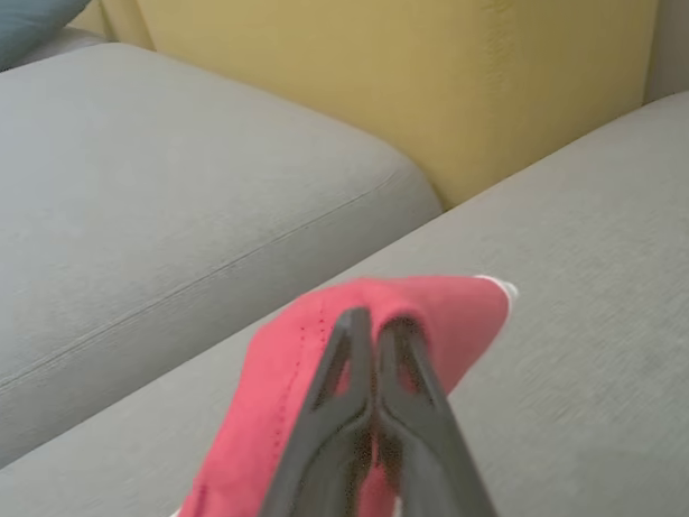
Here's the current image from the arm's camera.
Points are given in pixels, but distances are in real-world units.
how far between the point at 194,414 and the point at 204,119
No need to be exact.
about 52 cm
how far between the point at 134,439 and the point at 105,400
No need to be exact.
about 17 cm
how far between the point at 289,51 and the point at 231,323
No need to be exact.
about 49 cm
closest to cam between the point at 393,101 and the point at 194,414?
the point at 194,414
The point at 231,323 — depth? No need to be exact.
about 50 cm
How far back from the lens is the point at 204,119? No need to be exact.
about 74 cm
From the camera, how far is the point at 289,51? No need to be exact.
about 83 cm
